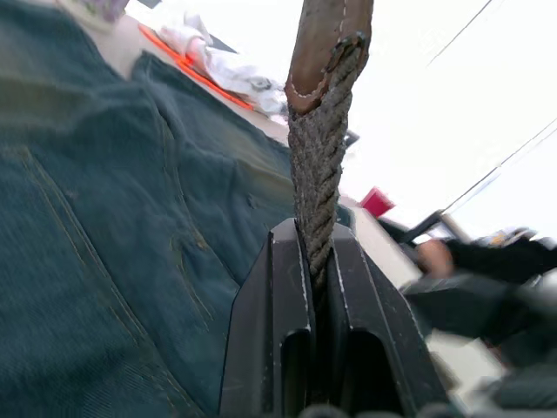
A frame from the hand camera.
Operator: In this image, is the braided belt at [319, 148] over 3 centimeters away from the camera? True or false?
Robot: True.
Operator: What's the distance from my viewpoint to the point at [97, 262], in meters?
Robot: 0.174 meters.
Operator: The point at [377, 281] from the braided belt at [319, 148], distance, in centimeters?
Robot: 3.0 centimeters.
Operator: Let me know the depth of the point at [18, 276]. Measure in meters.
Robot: 0.145 meters.
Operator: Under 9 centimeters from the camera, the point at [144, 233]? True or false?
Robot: False.
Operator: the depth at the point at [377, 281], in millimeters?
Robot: 67 millimeters.
